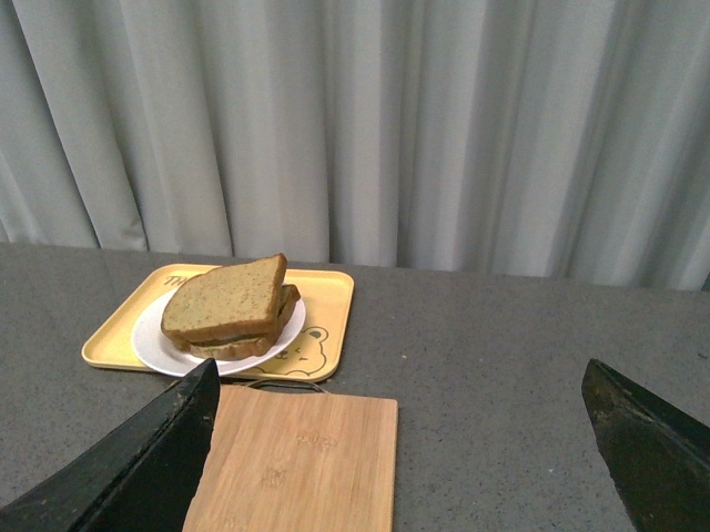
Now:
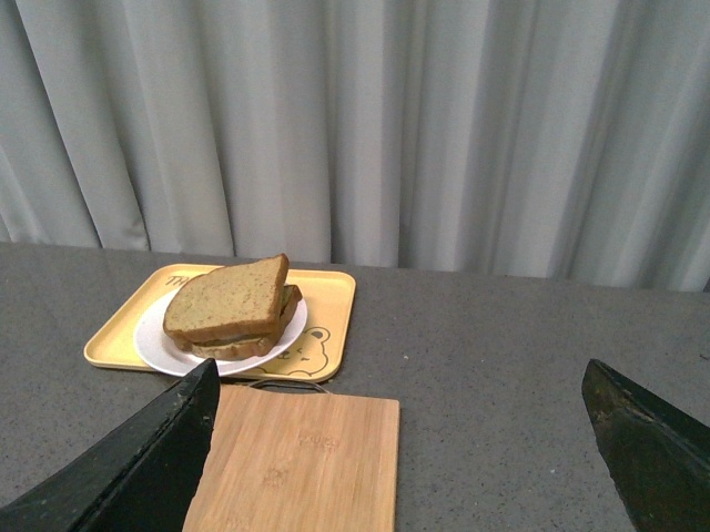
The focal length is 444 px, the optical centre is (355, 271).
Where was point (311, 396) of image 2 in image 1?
[309, 395]
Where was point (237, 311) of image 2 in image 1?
[235, 311]
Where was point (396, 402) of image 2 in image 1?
[394, 402]
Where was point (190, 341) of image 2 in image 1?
[188, 341]
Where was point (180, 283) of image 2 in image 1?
[178, 283]
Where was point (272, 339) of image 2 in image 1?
[270, 339]
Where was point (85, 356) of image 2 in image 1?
[83, 356]
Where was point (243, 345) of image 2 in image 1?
[241, 345]
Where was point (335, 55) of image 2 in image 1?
[333, 55]
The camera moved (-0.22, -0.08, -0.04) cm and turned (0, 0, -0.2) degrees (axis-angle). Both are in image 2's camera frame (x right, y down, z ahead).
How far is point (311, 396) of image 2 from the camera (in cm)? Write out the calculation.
Same point in image 1: (309, 395)
Lens distortion: small
With the camera's turn undone = (309, 395) rotated by (0, 0, 0.2) degrees = (309, 395)
Disparity in x = 309 - 311 = -2 px, too small to triangulate
Depth: about 45.5 cm
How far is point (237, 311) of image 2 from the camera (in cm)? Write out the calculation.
Same point in image 1: (235, 311)
Lens distortion: small
With the camera's turn undone = (235, 311) rotated by (0, 0, 0.2) degrees = (235, 311)
Disparity in x = 235 - 237 = -2 px, too small to triangulate
Depth: about 48.9 cm
